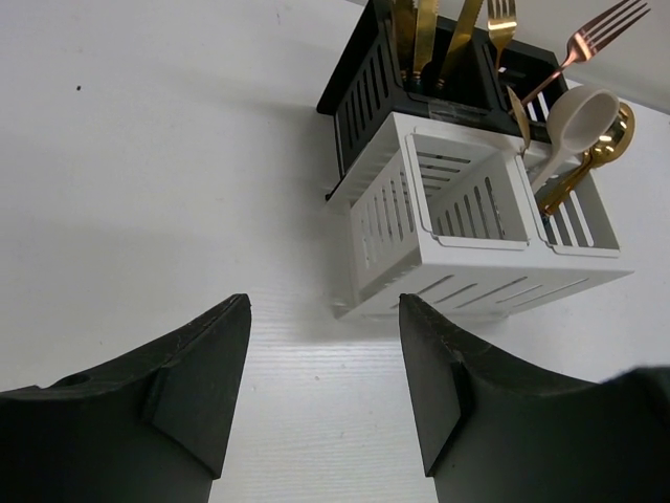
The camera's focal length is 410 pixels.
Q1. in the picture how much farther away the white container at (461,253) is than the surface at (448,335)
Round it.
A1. about 14 centimeters

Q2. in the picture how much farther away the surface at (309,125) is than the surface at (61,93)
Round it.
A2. about 8 centimeters

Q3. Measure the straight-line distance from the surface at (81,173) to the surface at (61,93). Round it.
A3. about 7 centimeters

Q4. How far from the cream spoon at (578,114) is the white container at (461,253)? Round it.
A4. about 15 centimeters

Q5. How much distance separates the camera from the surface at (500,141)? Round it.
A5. about 29 centimeters

